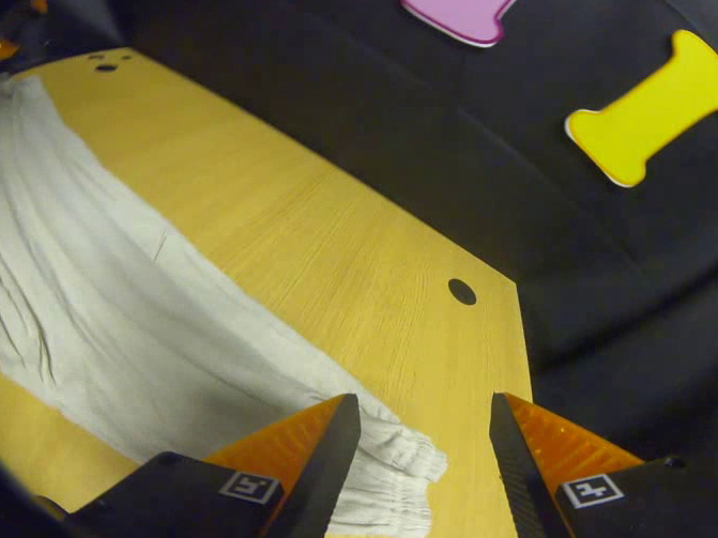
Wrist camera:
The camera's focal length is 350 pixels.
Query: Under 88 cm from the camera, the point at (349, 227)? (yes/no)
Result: Yes
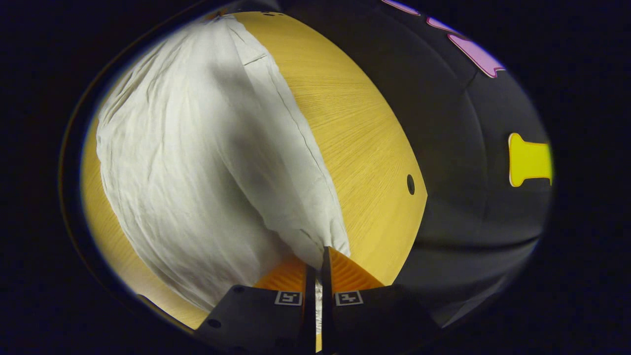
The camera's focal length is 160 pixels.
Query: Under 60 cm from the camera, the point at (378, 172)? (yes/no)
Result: Yes
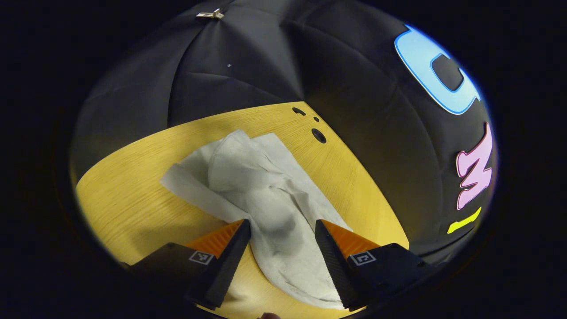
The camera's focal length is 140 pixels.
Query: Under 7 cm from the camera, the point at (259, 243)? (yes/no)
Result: No
